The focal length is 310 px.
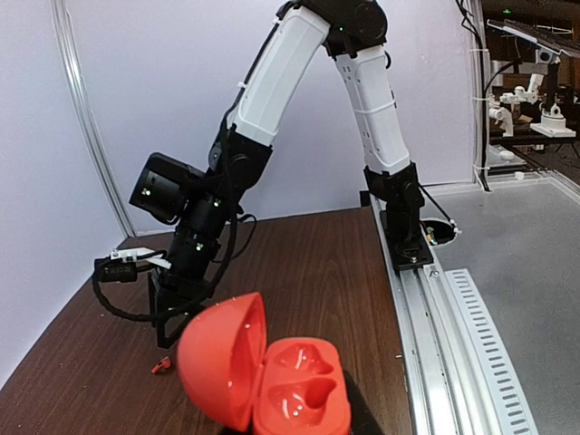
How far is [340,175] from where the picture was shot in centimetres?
72.9

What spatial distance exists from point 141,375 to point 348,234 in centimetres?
45.2

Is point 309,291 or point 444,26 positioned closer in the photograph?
point 309,291

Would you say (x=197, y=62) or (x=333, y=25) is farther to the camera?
(x=197, y=62)

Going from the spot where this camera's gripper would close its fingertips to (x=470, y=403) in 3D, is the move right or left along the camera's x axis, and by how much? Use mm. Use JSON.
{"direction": "right", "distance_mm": 181}

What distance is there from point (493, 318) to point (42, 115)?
40.11 inches

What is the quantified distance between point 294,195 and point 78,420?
2.162 ft

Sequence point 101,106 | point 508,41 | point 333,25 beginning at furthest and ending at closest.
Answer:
point 101,106 → point 508,41 → point 333,25

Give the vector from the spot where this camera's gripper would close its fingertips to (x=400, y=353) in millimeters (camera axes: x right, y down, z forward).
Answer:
(123, 102, 241)

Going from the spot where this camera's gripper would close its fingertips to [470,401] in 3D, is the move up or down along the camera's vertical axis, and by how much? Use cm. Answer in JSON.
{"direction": "down", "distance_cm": 13.2}

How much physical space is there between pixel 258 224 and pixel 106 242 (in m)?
0.473

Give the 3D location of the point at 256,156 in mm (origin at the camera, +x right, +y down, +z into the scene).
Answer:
(-48, -82, 349)

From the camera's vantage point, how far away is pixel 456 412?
245 mm

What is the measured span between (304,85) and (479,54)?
40.8cm

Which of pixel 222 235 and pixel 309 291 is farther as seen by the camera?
pixel 222 235

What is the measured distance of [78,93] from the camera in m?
0.656

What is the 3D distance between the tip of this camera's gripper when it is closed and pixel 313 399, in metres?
0.035

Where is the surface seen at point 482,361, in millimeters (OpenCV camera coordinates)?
(216, 157, 288)

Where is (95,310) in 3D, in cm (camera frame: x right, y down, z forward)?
(-42.3, 17.5, 52.4)

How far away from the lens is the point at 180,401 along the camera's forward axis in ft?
1.066

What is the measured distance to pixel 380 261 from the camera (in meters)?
0.504

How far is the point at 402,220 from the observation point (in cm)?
49.8

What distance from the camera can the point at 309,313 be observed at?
1.417ft

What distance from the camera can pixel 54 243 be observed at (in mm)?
582

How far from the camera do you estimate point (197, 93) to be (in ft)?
2.164

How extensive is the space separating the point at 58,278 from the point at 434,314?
0.795 meters

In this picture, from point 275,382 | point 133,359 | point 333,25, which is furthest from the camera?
point 133,359
